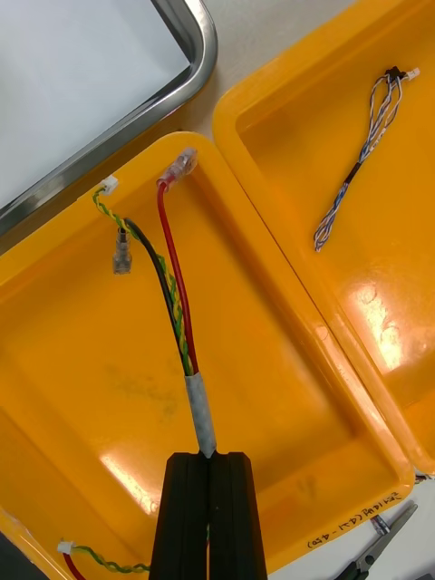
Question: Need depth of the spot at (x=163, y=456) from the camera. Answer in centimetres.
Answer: 35.0

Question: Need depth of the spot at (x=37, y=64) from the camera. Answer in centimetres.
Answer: 26.7

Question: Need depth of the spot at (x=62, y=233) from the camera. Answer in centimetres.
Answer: 23.5

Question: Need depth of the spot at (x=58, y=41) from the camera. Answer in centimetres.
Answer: 26.4

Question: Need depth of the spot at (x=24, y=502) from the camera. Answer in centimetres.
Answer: 29.9

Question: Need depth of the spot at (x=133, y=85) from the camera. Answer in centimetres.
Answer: 27.4

